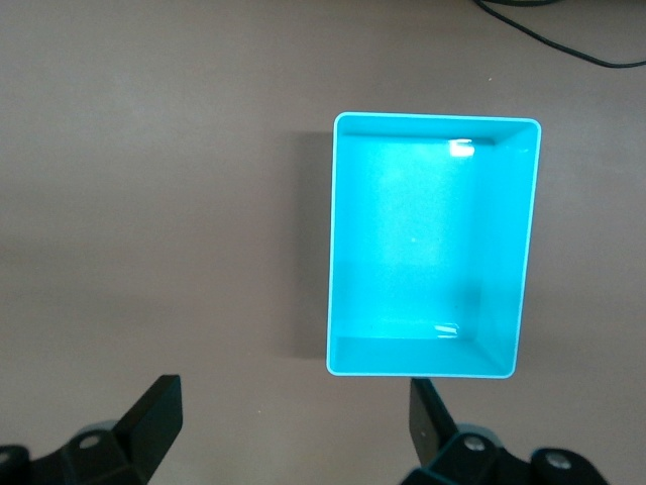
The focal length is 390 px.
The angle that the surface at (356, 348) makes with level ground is 88°.
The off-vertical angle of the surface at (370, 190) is 90°.
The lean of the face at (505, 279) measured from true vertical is 6°.
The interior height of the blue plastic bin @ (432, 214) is 96 mm.
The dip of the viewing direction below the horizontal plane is 80°.
